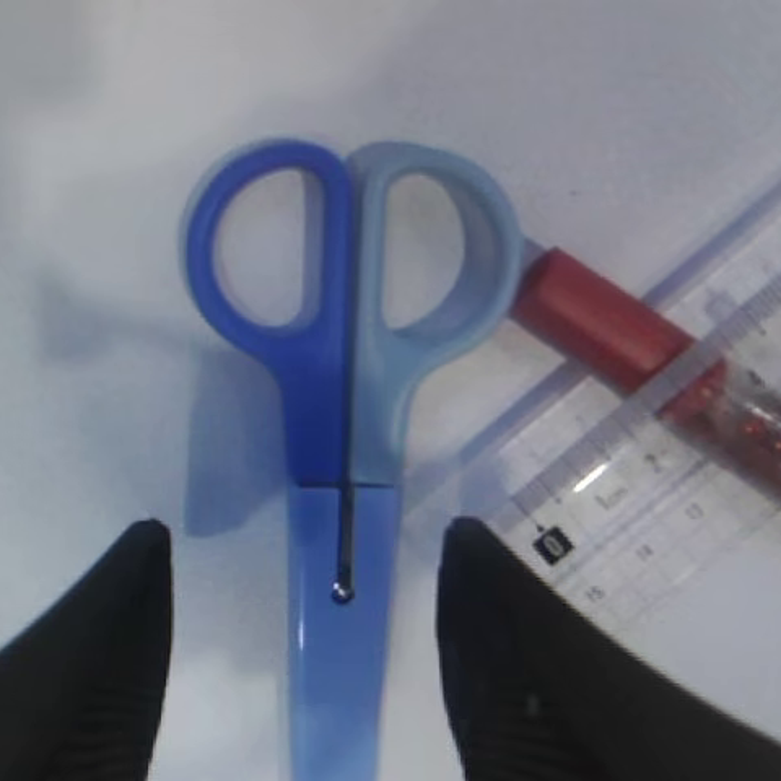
Pulling the ruler @ (680, 472) to centre it in the picture: is the trailing edge its right or left side?
right
If the ruler @ (680, 472) were shoved to the right across the picture, would it head toward the edge or the middle?
the edge
